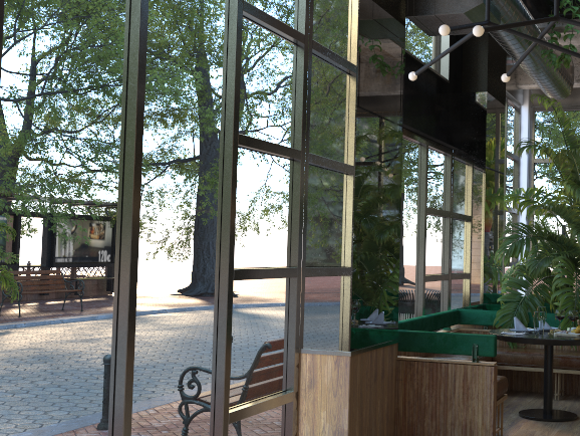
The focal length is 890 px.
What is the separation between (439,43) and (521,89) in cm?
455

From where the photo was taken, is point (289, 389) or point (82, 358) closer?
point (82, 358)

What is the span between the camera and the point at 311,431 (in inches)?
243

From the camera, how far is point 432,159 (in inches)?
370

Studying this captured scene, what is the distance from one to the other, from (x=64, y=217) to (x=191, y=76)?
1.29 metres

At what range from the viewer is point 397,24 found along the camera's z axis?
6.92 meters

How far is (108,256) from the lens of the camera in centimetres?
441

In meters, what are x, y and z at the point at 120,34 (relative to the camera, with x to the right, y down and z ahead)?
(-0.82, -0.90, 4.47)

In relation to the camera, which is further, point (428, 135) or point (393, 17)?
point (428, 135)

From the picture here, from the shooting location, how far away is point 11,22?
381 cm

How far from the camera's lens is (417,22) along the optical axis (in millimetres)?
7182

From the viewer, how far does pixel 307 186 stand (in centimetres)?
628

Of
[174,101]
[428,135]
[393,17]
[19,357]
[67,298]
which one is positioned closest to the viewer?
[19,357]

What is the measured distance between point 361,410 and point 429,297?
3.25m

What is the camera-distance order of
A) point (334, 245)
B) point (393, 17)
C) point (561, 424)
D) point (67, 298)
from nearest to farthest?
1. point (67, 298)
2. point (334, 245)
3. point (393, 17)
4. point (561, 424)

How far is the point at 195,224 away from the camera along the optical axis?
5110 millimetres

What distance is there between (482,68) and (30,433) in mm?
7180

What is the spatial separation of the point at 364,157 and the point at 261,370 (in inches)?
64.6

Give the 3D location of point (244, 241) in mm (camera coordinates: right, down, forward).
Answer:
(-277, 146, 5632)

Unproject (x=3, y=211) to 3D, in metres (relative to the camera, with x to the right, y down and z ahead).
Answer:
(-1.15, -0.03, 3.79)

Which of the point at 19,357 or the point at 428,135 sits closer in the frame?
the point at 19,357

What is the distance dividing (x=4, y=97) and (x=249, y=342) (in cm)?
248

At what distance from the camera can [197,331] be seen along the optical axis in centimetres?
515
